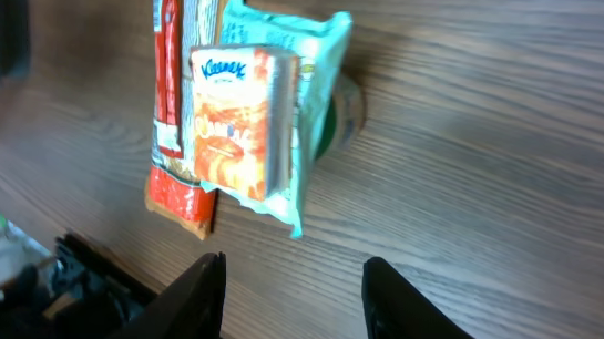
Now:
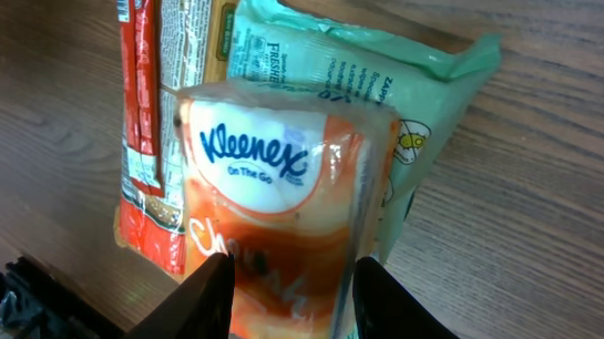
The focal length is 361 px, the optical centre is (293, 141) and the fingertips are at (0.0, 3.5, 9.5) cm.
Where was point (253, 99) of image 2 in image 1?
[225, 46]
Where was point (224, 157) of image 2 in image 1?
[212, 75]
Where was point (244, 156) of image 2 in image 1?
[220, 72]
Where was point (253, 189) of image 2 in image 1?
[224, 88]
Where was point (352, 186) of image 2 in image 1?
[266, 79]
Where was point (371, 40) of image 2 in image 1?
[290, 21]
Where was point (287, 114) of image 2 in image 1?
[239, 49]
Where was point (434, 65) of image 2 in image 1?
[316, 30]
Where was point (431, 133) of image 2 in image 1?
[316, 63]
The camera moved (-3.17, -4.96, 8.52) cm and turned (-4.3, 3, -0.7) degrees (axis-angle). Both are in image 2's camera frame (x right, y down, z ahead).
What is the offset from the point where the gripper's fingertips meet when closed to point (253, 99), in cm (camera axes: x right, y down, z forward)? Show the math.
In image 1: (225, 46)
Lens distortion: small
With the camera's turn undone = (225, 46) rotated by (4.3, -3, 0.7) degrees = (205, 14)
Shift in y = 14 - 99 = -85 px
Pixels from centre = 14 - 141 = -127 px
Depth = (focal length · move down - pixels from centre · move ahead) / shift = (361 · (-4.96) - (-127) · 8.52) / (-85) = (-1790.56 - (-1082.04)) / (-85) = -708.52 / (-85) = 8.3 cm
Right of the camera = (x - centre x) · depth / focal length = (253 - 293) · 8.3 / 361 = -0.9 cm
Down from the camera = (y - centre y) · depth / focal length = (99 - 141) · 8.3 / 361 = -1.0 cm
From the fingertips = (right, down, depth) - fingertips = (-0.9, -1.0, 8.3) - (0.0, 3.5, 9.5) = (-0.9, -4.5, -1.2) cm
Between the fingers? no
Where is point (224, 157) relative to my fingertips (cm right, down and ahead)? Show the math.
In image 1: (212, 75)
Lens distortion: small
With the camera's turn undone = (212, 75) rotated by (4.3, -3, 0.7) degrees = (191, 44)
Shift in y = 44 - 157 = -113 px
Pixels from centre = 44 - 141 = -97 px
Depth = (focal length · move down - pixels from centre · move ahead) / shift = (361 · (-4.96) - (-97) · 8.52) / (-113) = (-1790.56 - (-826.44)) / (-113) = -964.12 / (-113) = 8.5 cm
Right of the camera = (x - centre x) · depth / focal length = (224 - 293) · 8.5 / 361 = -1.6 cm
Down from the camera = (y - centre y) · depth / focal length = (157 - 141) · 8.5 / 361 = 0.4 cm
From the fingertips = (right, down, depth) - fingertips = (-1.6, 0.4, 8.5) - (0.0, 3.5, 9.5) = (-1.6, -3.1, -1.0) cm
Between the fingers? no
